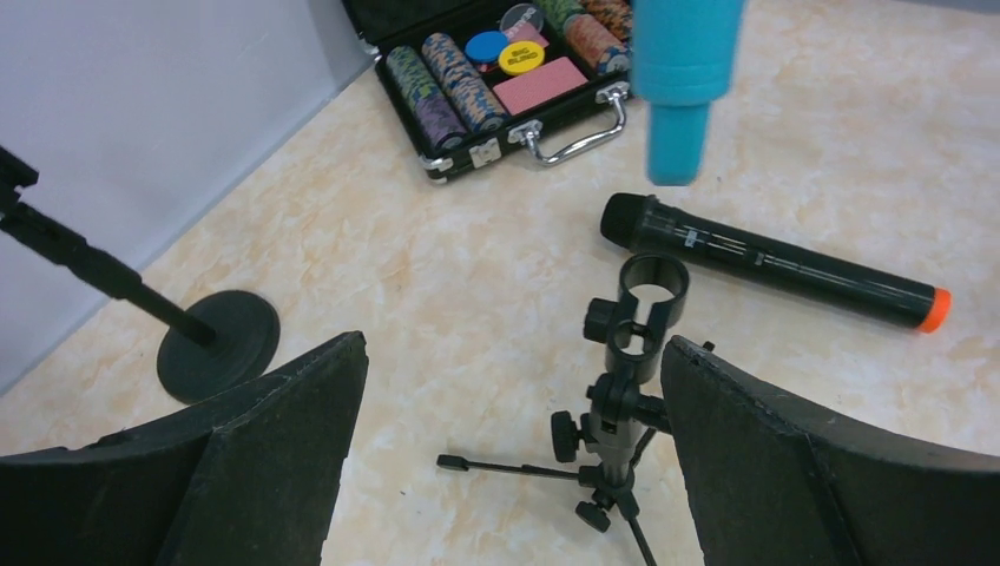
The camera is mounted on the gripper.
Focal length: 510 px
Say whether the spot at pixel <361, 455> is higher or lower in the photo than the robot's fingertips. The spot at pixel <361, 455> is lower in the photo.
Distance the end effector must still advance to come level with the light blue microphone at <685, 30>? About 6.7 cm.
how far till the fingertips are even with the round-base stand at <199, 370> Looks like 13.8 cm.
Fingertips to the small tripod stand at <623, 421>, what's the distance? The fingertips are 5.8 cm from the small tripod stand at <623, 421>.
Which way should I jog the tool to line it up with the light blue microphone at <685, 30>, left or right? From what I can see, right.
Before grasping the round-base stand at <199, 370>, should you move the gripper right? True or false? false
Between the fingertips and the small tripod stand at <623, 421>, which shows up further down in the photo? In the photo, the small tripod stand at <623, 421> appears further down.
